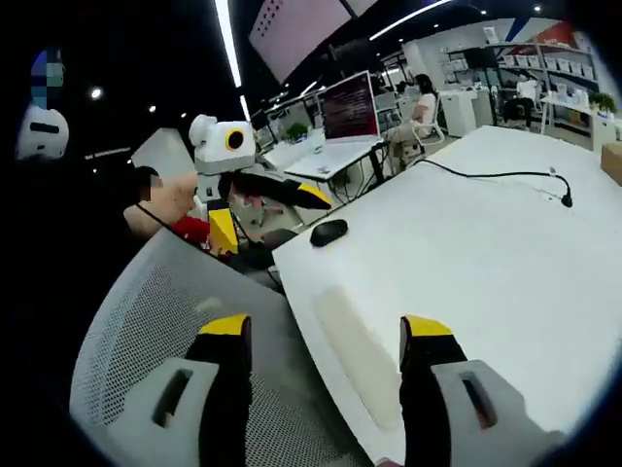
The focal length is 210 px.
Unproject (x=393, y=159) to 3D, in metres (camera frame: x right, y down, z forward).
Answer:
(0.810, -0.777, 2.148)

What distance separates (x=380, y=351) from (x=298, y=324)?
152 mm

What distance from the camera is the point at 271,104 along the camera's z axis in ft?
12.660

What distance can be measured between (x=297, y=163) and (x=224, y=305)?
688 millimetres

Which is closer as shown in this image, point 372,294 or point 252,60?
point 372,294

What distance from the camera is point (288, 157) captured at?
6.970 ft

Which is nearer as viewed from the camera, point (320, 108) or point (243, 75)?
point (320, 108)

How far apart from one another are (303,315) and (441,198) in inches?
16.10

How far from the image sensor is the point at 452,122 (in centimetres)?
269.4

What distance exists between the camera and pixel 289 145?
3178mm

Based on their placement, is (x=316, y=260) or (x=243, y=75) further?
(x=243, y=75)

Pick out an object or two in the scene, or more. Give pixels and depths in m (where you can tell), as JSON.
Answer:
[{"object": "seated person", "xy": [423, 102]}, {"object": "table", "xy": [486, 263], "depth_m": 0.252}, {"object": "black mouse", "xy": [328, 232], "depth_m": 0.486}, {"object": "monitor", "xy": [348, 107], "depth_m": 0.666}]

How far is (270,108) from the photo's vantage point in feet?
12.729

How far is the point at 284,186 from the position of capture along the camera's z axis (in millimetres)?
262

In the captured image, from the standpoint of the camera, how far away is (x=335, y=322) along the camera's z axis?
303 mm

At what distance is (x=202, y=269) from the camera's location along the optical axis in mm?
274

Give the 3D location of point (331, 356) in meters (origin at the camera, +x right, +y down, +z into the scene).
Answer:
(0.015, 0.185, 0.254)

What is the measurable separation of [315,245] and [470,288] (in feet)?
1.155
